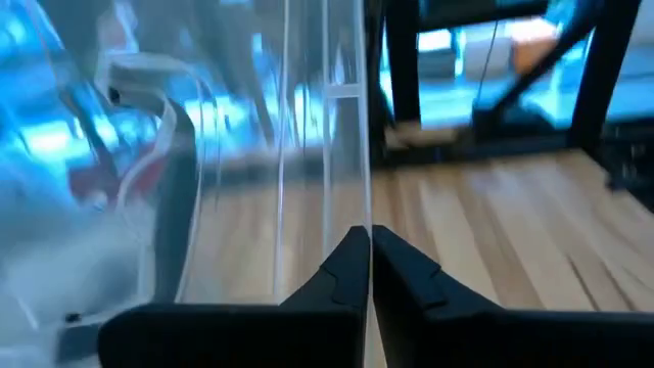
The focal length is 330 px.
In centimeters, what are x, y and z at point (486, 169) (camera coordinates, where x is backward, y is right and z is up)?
(-56.5, 27.0, 3.1)

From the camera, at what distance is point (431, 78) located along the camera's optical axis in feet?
2.92

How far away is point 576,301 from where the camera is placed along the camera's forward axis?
353mm

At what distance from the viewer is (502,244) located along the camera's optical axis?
0.43 metres

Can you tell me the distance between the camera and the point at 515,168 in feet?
1.81

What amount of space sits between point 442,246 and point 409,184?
0.500 ft

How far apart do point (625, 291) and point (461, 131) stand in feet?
1.26

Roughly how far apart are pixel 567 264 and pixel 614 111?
409mm

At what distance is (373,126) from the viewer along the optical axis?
599 millimetres

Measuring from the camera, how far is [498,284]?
1.268ft

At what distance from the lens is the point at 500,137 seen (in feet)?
2.02

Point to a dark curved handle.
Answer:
[179, 133]

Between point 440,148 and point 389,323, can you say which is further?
point 440,148

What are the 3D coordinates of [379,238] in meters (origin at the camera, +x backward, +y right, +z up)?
(-0.094, 0.014, -0.015)

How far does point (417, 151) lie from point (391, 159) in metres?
0.05

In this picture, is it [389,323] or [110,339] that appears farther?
[389,323]

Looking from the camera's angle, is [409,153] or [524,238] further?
[409,153]

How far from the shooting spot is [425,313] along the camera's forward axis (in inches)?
2.24
